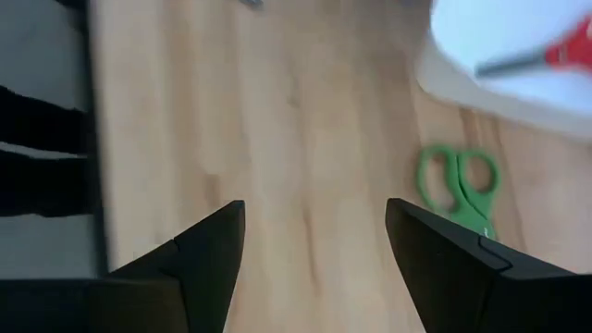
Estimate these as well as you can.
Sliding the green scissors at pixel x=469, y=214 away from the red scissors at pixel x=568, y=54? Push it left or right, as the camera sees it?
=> left
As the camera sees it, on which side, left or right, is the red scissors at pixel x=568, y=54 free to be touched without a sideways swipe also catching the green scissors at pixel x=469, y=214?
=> right
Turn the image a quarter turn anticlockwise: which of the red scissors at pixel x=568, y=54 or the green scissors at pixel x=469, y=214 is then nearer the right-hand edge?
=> the green scissors
